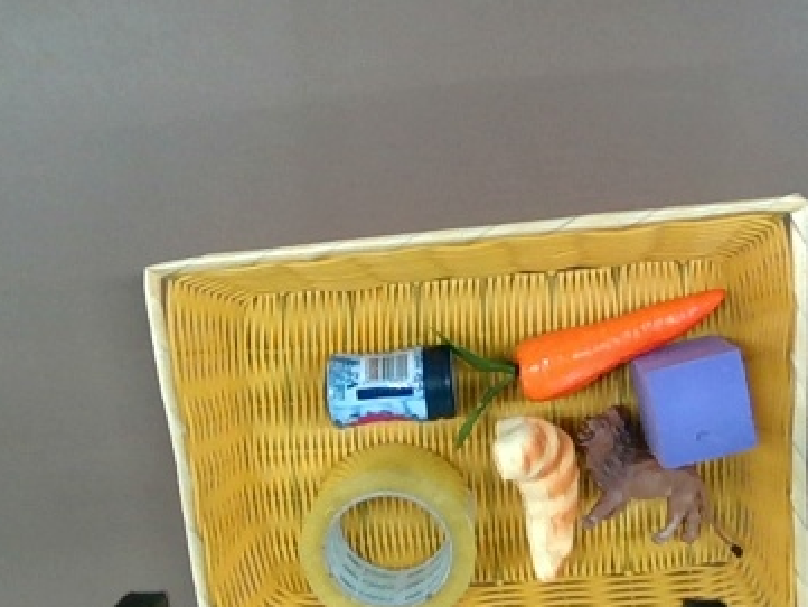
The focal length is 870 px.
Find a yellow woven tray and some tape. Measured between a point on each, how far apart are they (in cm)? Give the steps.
Yellow woven tray: pixel (249, 323), depth ~ 56.5 cm
Tape: pixel (379, 596), depth ~ 56.2 cm
Gap in the image plane ~ 19.7 cm
Depth gap = 56.5 - 56.2 = 0.3 cm
Straight-line distance = sqrt(gap in the image plane**2 + depth gap**2) = sqrt(19.7**2 + 0.3**2) = 19.7 cm
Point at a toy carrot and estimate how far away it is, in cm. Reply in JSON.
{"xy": [558, 361], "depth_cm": 53.7}
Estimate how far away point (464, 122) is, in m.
0.55
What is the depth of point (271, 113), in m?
0.55
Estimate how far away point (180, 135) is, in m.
0.55
